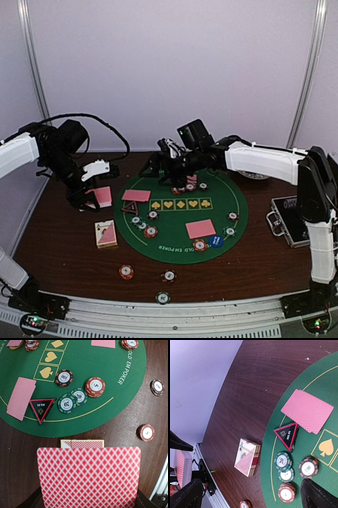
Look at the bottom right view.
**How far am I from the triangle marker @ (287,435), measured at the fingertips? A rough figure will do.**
17 cm.

